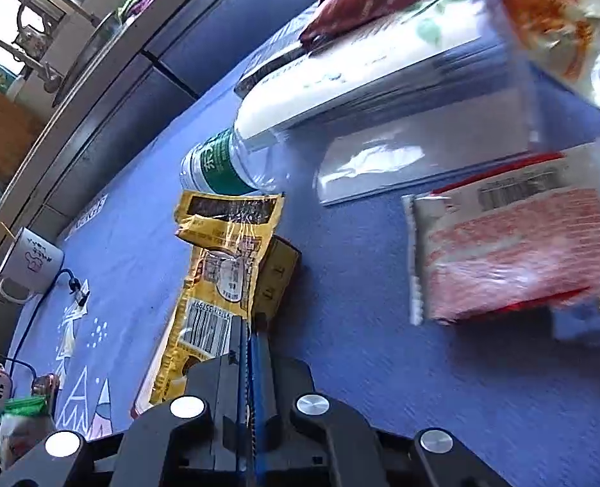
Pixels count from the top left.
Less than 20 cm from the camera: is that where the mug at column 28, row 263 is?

Nope.

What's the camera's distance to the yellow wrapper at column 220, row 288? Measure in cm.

Approximately 14.5 cm.

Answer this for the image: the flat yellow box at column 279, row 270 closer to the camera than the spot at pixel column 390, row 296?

Nope.

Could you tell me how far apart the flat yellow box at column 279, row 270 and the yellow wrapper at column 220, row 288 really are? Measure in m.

Approximately 0.046 m.

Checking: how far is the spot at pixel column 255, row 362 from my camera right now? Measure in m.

Approximately 0.101 m.

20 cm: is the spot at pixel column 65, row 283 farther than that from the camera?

Yep.

